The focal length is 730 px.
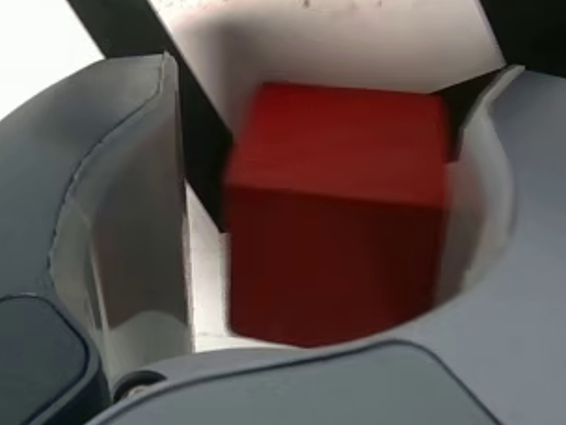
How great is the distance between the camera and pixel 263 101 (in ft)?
0.51

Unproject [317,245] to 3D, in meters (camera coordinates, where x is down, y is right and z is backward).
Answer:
(0.005, 0.006, -0.133)

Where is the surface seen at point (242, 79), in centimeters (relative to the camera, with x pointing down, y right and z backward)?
(-3.0, -0.9, -16.5)

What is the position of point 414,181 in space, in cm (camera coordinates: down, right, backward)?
(-0.6, 2.2, -13.0)

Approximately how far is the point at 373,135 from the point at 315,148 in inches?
0.48

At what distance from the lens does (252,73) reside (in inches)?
6.44

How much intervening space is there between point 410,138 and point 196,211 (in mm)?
69

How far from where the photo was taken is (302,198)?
0.13 meters

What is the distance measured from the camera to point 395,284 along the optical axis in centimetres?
13.4

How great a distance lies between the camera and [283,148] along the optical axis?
0.14m

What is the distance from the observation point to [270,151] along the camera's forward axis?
0.14 metres

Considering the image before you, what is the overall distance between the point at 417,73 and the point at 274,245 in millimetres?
52

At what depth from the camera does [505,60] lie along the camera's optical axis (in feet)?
0.51

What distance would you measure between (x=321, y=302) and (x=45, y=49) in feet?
0.29

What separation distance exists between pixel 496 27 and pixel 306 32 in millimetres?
38

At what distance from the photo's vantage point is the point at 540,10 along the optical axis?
0.481ft

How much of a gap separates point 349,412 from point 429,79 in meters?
0.11

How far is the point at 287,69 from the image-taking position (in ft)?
0.53
